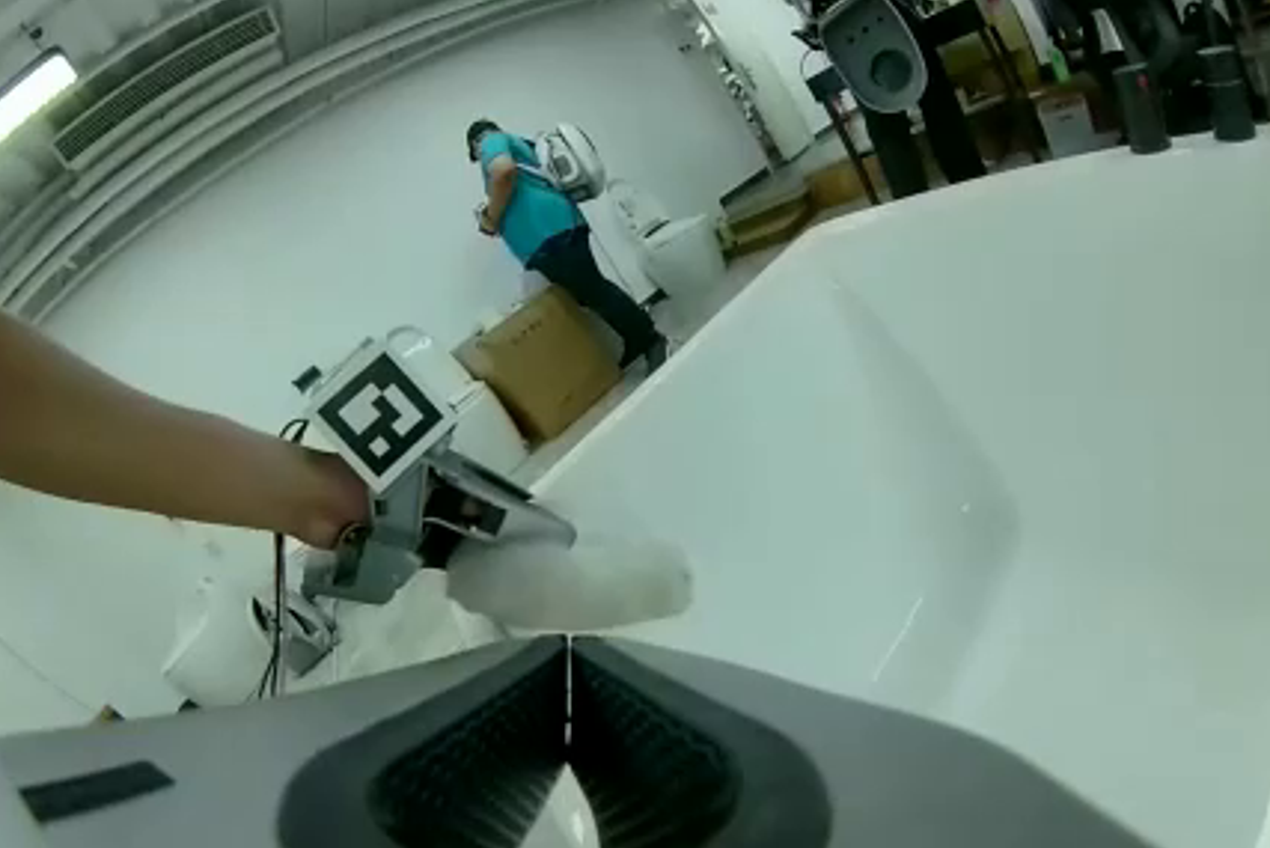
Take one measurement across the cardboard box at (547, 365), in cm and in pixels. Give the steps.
True size: about 59.4 cm
Edges: (498, 398), (594, 334)
Size in the image = sqrt((594 - 498)^2 + (398 - 334)^2) = 115 px
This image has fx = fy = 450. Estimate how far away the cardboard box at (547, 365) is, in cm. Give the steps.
Depth = focal length * true size / size in the image = 450 * 59.4 / 115 = 232.4 cm
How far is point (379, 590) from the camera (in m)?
0.26
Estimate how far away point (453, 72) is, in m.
2.57
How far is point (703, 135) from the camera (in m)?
3.48
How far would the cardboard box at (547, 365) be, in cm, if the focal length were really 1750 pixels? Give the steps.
Depth = focal length * true size / size in the image = 1750 * 59.4 / 115 = 903.9 cm
